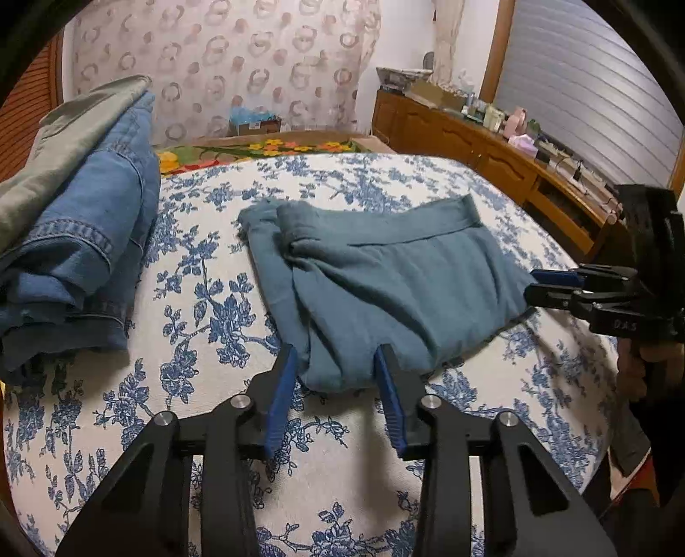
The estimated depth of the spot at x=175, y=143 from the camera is 55.4 inches.
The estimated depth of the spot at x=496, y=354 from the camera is 6.3 inches.
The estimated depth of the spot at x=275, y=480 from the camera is 3.8 inches.
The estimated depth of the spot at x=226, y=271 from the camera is 7.0 inches.
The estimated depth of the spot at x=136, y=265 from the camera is 6.0 inches.
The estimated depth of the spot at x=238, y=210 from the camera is 9.0 inches.
